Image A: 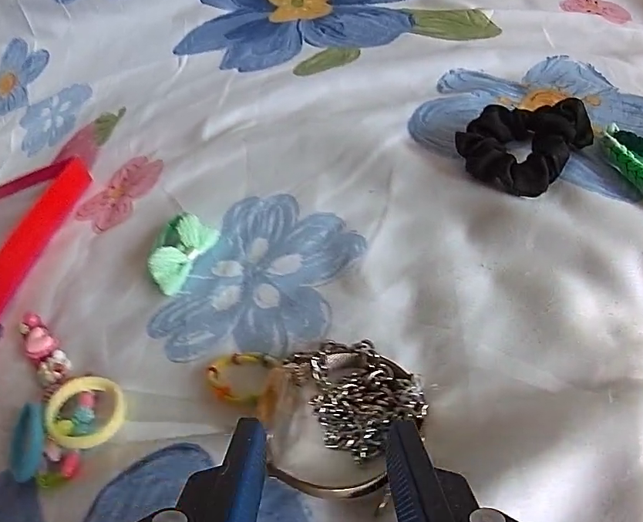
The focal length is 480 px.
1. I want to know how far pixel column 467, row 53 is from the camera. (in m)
~0.339 metres
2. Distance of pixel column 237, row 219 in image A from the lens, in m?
~0.264 metres
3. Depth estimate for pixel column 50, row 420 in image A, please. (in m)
~0.171 metres
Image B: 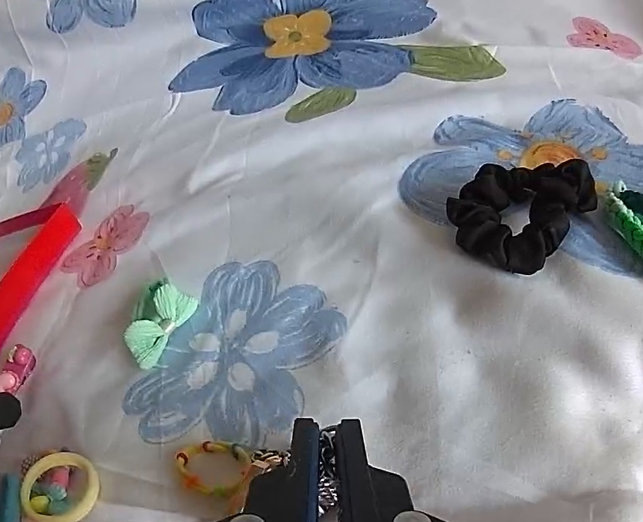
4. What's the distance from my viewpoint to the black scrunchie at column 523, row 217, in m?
~0.213 metres
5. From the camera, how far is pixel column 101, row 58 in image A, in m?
~0.515 metres
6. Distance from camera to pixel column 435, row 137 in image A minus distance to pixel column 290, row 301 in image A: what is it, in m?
~0.046 metres
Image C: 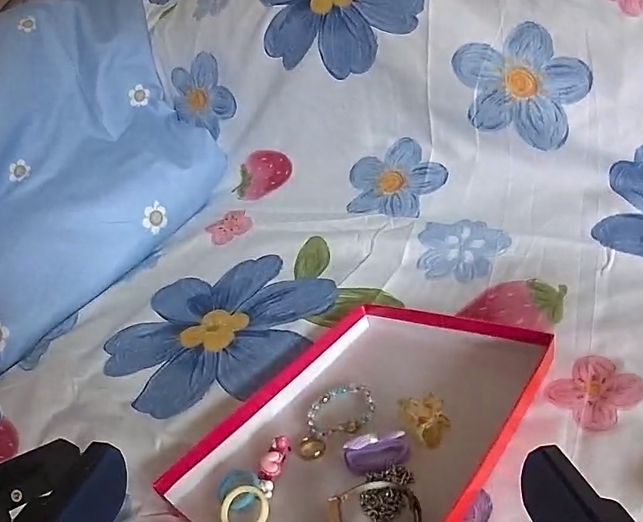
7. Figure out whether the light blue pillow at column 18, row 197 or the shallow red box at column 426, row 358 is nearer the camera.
The shallow red box
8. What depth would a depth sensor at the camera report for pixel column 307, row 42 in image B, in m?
~0.462 metres
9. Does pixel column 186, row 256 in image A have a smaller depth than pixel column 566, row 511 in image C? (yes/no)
No
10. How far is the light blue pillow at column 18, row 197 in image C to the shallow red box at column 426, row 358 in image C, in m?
~0.717 metres
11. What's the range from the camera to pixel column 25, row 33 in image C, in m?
~0.737 metres
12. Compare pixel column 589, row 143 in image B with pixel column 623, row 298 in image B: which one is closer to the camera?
Pixel column 623, row 298 in image B
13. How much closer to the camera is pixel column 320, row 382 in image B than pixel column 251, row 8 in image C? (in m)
0.512 metres
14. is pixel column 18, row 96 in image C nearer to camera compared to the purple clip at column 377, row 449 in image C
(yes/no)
No
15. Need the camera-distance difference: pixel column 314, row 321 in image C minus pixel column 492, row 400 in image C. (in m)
~0.163 metres
